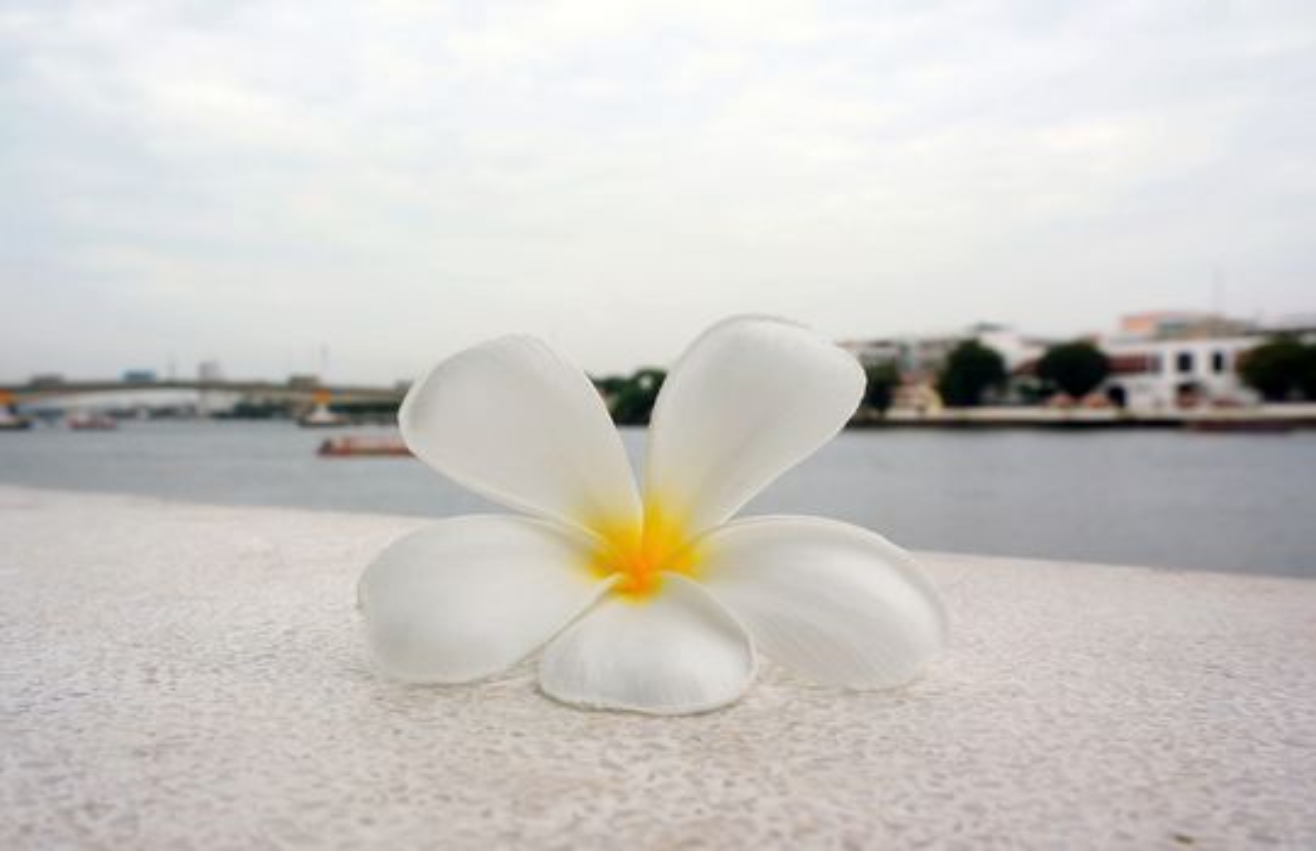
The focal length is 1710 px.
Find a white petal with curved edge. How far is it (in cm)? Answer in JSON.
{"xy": [473, 596], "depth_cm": 21.1}
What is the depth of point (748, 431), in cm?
22.1
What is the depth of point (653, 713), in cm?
20.0
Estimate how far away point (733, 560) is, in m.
0.220
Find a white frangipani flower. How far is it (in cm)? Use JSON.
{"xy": [653, 543], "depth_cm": 22.2}
